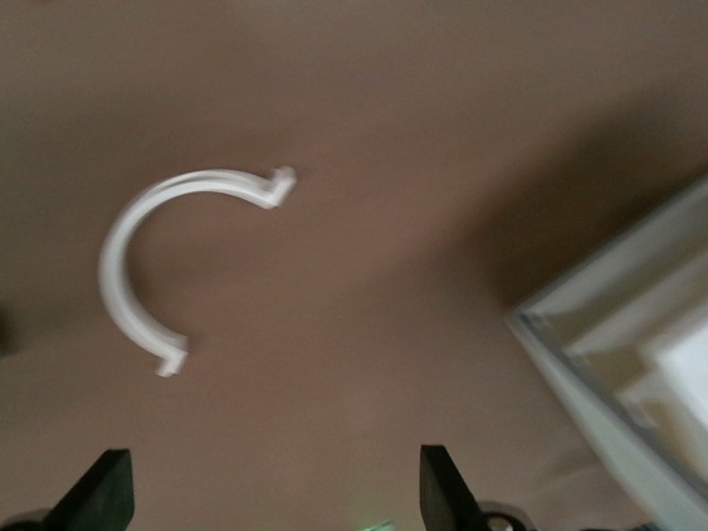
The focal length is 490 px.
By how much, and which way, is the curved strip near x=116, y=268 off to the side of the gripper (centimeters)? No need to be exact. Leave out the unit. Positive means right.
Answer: -14
